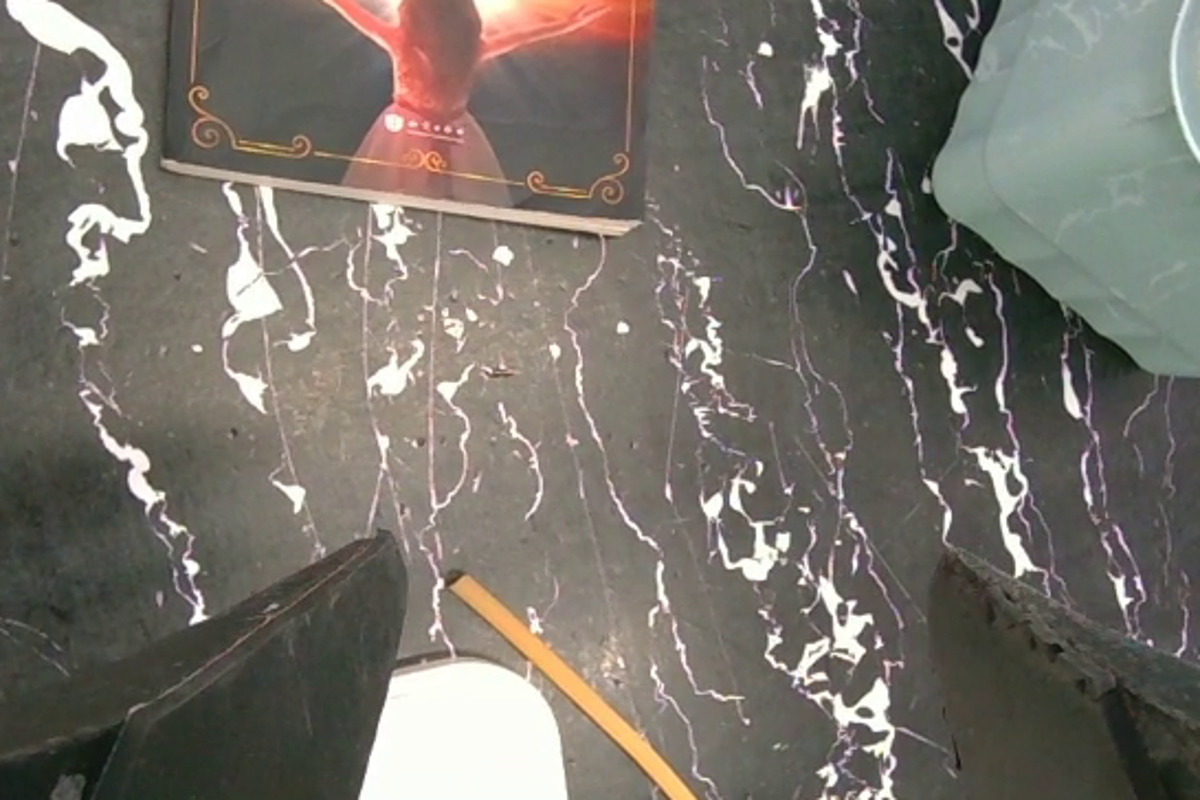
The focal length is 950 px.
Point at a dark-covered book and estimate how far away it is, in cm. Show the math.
Pixel: (414, 45)
Endpoints: (171, 49), (645, 73)
Apparent span = √((645 − 171)² + (73 − 49)²) = 475 px
Actual span ≈ 14.3 cm
Depth = focal length × actual span / apparent span = 950 × 14.3 / 475 = 28.6 cm
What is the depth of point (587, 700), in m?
0.33
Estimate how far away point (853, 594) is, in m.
0.38
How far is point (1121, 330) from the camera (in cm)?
42.5
